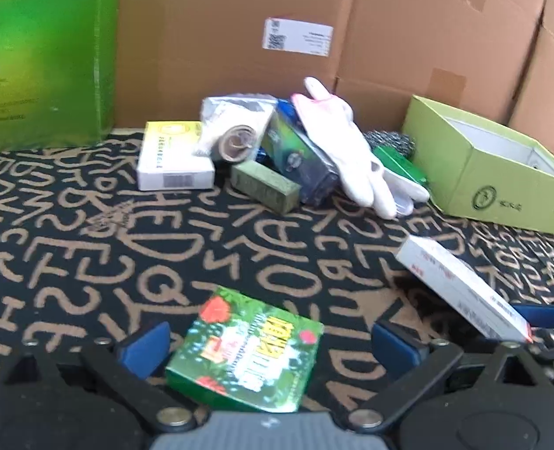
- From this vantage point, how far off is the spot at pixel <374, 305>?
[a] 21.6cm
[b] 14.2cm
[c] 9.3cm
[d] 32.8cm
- a
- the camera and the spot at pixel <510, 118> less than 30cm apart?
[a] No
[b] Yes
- a
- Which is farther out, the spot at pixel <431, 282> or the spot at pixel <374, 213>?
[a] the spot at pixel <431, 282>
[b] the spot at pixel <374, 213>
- b
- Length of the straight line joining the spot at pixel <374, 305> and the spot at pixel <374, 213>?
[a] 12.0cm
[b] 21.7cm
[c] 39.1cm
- a
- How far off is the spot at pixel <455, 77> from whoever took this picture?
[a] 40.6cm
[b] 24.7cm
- a
